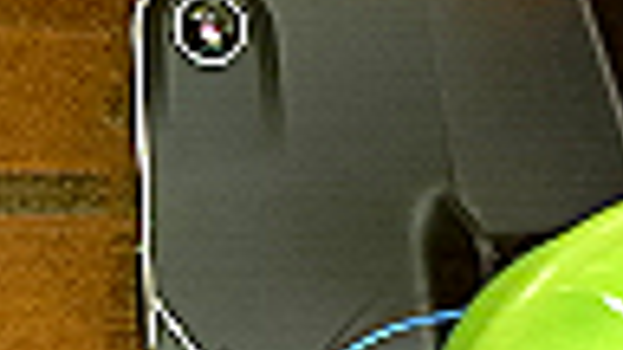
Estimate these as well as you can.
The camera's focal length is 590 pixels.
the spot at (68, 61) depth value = 69.3 centimeters
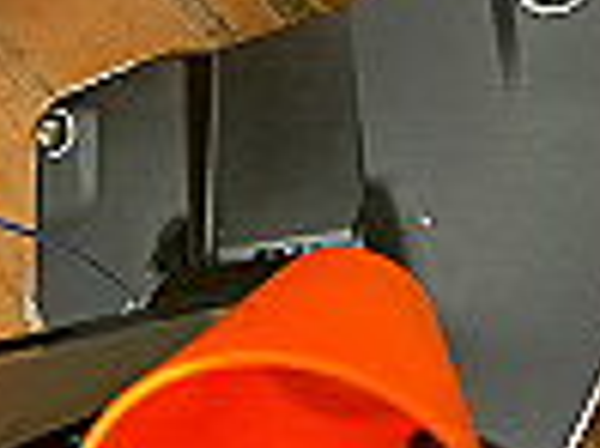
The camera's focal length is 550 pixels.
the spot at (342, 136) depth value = 51.0 centimeters
